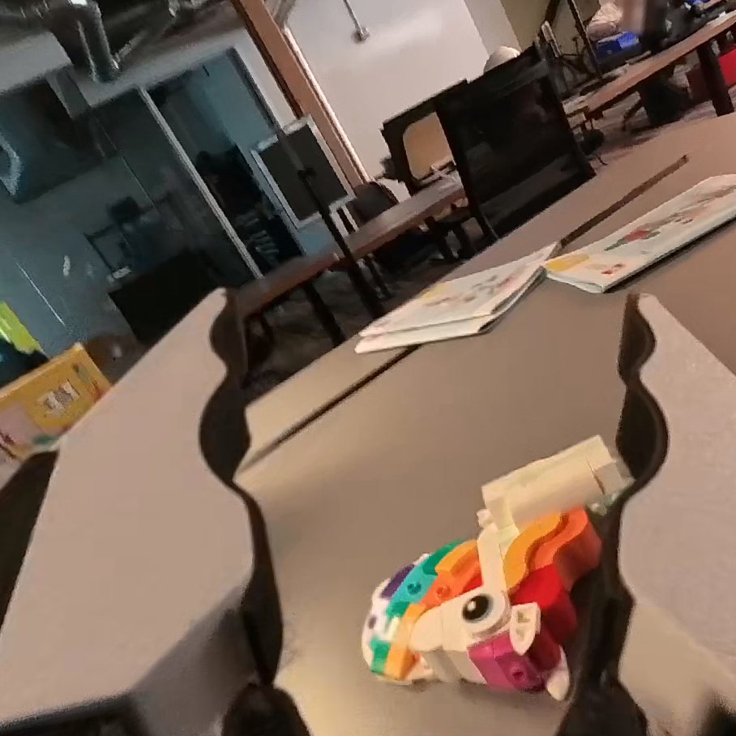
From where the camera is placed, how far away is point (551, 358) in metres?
0.396

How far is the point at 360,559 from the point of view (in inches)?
12.37

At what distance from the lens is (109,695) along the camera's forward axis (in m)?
0.064

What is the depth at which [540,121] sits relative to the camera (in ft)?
7.137

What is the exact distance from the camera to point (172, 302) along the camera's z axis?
3.307m
